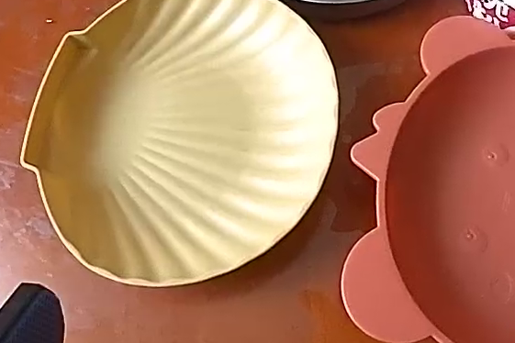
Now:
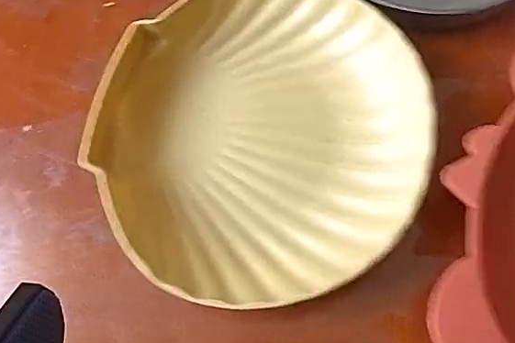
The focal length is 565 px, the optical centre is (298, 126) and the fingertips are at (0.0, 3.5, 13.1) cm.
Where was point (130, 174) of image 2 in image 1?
[65, 172]
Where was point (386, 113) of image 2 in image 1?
[295, 100]
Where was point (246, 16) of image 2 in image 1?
[168, 21]
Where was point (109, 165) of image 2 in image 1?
[45, 165]
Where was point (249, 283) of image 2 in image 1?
[171, 262]
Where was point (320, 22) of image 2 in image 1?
[235, 21]
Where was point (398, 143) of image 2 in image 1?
[307, 127]
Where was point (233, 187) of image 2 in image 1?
[158, 177]
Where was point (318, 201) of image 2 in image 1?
[234, 185]
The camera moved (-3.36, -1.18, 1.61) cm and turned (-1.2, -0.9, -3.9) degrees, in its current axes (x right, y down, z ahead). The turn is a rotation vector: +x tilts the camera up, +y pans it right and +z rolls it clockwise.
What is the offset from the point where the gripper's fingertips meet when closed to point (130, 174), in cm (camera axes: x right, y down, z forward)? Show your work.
In image 1: (65, 172)
Lens distortion: too large to triangulate
Depth ≈ 23.2 cm
Right of the camera ≈ -7.1 cm
Down from the camera ≈ 2.0 cm
Offset = (right, down, depth) − fingertips = (-7.1, 2.0, 23.2) − (0.0, 3.5, 13.1) = (-7.1, -1.5, 10.1) cm
Between the fingers? no
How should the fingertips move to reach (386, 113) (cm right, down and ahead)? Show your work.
In image 1: (295, 100)
Lens distortion: small
Without the rotation = (295, 100) rotated by (1.2, 0.9, 3.9) degrees = (306, 88)
Parallax in x = 306 − 386 = -80 px
Pixels from centre = 306 − 298 = 8 px
Depth = (focal length × move right − pixels from centre × move ahead) / parallax = (565 × (-3.36) − 8 × 1.61) / (-80) = (-1898.4 − 12.88) / (-80) = -1911.28 / (-80) = 23.9 cm
Right of the camera = (x − centre x) × depth / focal length = (386 − 298) × 23.9 / 565 = 3.7 cm
Down from the camera = (y − centre y) × depth / focal length = (113 − 126) × 23.9 / 565 = -0.5 cm
Offset = (right, down, depth) − fingertips = (3.7, -0.5, 23.9) − (0.0, 3.5, 13.1) = (3.7, -4.0, 10.8) cm
Between the fingers? no
